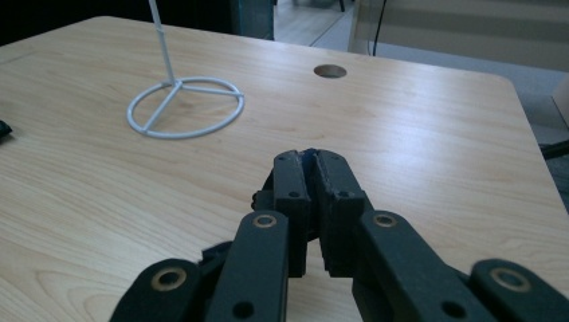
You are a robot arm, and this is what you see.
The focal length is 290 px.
**Question:** Work out whether the point at (297, 63) or the point at (517, 223) is the more distant one.
**Answer:** the point at (297, 63)

**Question:** The point at (254, 19) closer than the point at (67, 239)? Write 1 for yes and 0 for no.
**Answer:** 0

**Question:** Need the closer of the point at (39, 176) and the point at (32, 40) to the camera.
**Answer:** the point at (39, 176)

**Question:** Please tell me the depth of the point at (136, 179) as seen from the camera. Use centimeters. Round it.
**Answer:** 26 cm

**Question:** Give an estimate of the distance between the point at (254, 19) and the point at (517, 223). Use centimeters. Round it.
**Answer:** 181 cm

**Question:** Roughly how far is the point at (136, 179) from the point at (39, 176) in the actual scene? Use centimeters. Round it.
**Answer:** 9 cm

